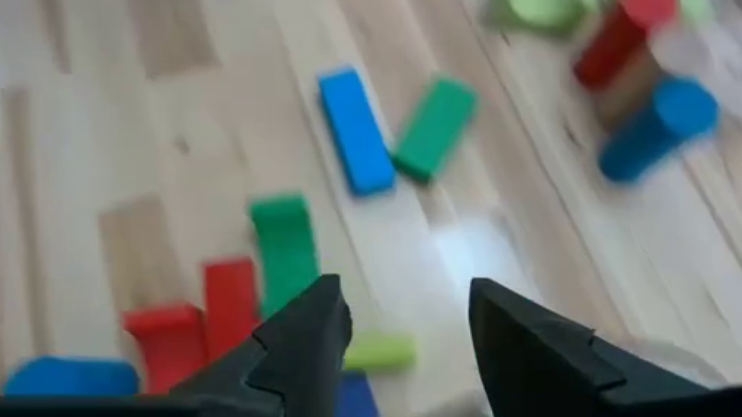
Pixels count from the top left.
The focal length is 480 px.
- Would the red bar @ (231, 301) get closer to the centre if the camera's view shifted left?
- Yes
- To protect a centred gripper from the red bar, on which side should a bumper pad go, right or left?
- Left
